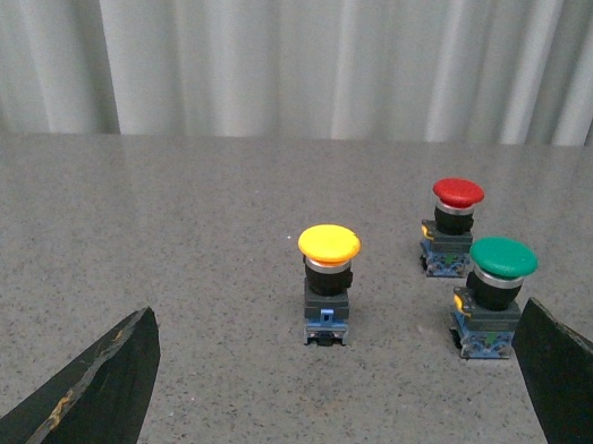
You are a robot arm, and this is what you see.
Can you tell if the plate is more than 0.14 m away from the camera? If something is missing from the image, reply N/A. N/A
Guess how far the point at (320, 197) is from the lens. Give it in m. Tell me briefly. 0.504 m, roughly.
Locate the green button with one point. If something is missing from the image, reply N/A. (493, 298)
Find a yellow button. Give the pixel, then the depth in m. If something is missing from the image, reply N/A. (329, 285), 0.283 m
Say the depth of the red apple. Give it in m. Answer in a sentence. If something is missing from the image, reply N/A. N/A
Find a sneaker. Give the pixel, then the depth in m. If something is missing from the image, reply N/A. N/A
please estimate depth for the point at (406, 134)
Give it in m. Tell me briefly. 0.691 m from the camera.
